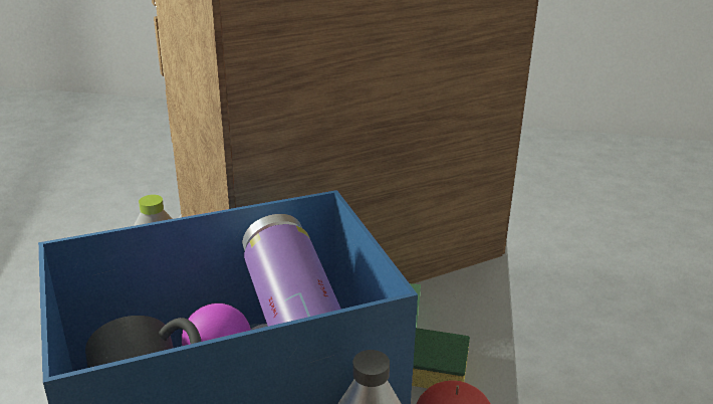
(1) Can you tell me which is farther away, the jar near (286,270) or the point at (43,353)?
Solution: It would be the jar near (286,270).
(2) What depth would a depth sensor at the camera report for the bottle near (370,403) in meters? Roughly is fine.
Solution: I'd estimate 0.60 m.
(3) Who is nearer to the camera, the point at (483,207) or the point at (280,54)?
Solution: The point at (280,54) is the nearer one.
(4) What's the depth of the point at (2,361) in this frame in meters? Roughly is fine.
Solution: The depth is 1.81 m.
